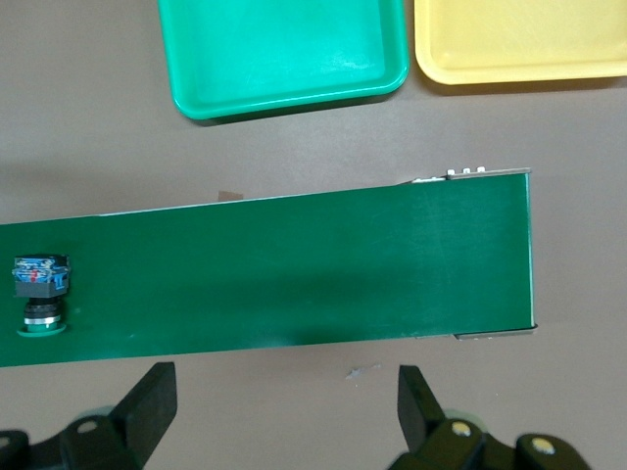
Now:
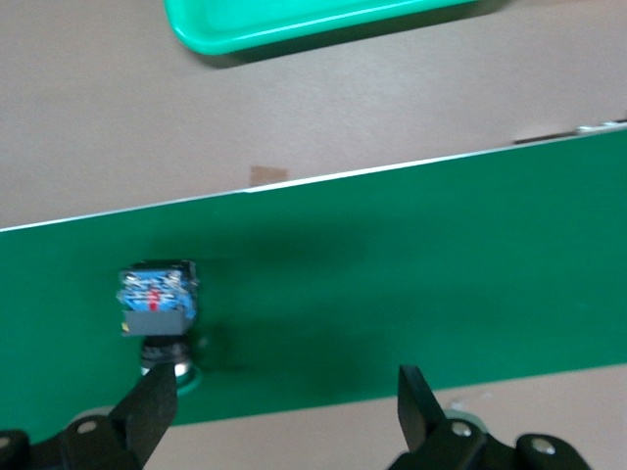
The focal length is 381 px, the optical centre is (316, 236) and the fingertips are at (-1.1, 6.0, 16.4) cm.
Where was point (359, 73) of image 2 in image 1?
[293, 135]
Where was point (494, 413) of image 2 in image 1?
[384, 380]
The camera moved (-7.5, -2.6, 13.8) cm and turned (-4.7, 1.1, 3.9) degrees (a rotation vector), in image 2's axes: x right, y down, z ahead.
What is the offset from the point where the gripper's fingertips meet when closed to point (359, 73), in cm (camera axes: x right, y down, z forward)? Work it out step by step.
In image 1: (293, 135)
Lens distortion: small
Without the rotation = (293, 135) rotated by (4.7, -1.1, -3.9) degrees = (277, 103)
Disparity in x = 277 - 359 = -82 px
Pixels from centre = 277 - 316 = -39 px
Depth = (focal length * move right - pixels from centre * move ahead) / disparity = (381 * (-7.5) - (-39) * 13.8) / (-82) = (-2857.5 - (-538.2)) / (-82) = -2319.3 / (-82) = 28.3 cm
Right of the camera = (x - centre x) * depth / focal length = (359 - 316) * 28.3 / 381 = 3.2 cm
Down from the camera = (y - centre y) * depth / focal length = (73 - 236) * 28.3 / 381 = -12.1 cm
From the fingertips = (right, down, depth) - fingertips = (3.2, -12.1, 28.3) - (-1.1, 6.0, 16.4) = (4.3, -18.1, 11.9) cm
Is that point where the fingertips would close? no
